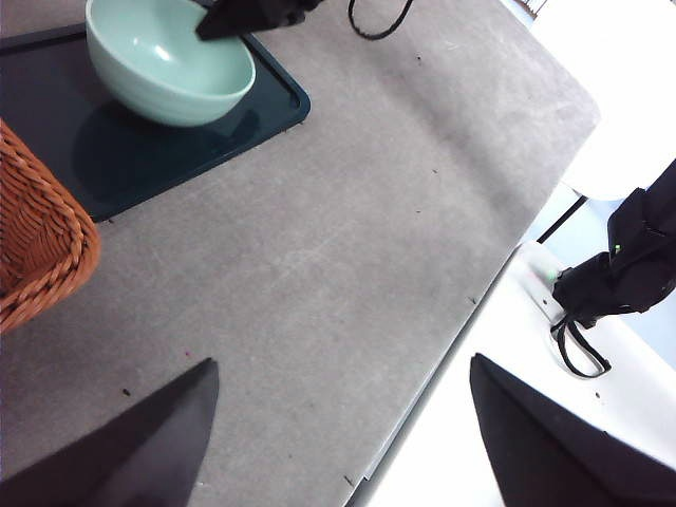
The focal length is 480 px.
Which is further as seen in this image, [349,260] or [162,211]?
[349,260]

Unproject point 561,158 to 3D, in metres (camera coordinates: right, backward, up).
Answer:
(0.317, -0.710, 0.141)

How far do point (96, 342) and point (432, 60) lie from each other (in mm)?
561

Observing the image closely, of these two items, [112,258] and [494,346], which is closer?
[112,258]

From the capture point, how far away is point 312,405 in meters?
0.35

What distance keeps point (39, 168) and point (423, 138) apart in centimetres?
40.7

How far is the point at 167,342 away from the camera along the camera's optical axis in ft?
1.06

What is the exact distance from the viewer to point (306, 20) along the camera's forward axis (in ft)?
1.87

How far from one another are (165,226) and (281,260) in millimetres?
93

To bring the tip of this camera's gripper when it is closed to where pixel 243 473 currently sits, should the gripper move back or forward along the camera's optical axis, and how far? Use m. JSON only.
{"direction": "forward", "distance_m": 0.183}

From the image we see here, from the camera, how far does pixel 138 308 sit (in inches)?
12.74

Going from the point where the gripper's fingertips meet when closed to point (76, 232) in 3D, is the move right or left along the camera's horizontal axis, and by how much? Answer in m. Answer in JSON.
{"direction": "left", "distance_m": 0.149}

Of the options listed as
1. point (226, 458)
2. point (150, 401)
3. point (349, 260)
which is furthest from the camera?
point (349, 260)

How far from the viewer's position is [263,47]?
51.1 centimetres

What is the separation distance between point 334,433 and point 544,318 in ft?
0.93

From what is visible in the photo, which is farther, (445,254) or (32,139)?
(445,254)

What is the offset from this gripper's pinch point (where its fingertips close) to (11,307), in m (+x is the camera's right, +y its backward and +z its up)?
(-0.164, -0.111, 0.004)

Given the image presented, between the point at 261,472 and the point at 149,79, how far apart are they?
10.64 inches

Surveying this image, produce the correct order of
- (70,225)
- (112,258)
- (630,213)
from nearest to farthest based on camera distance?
(70,225) → (112,258) → (630,213)

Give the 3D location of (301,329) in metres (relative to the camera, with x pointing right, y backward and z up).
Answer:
(-0.035, -0.374, -0.058)

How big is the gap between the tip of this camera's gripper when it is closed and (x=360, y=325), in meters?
0.28

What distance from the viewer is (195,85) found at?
41.5cm

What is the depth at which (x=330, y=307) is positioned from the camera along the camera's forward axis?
0.40 m

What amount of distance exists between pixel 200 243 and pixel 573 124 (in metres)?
0.67

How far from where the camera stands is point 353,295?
0.41 metres

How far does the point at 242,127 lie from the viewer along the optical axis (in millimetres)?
439

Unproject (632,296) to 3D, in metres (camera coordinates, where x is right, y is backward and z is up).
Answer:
(0.270, -0.455, -0.040)
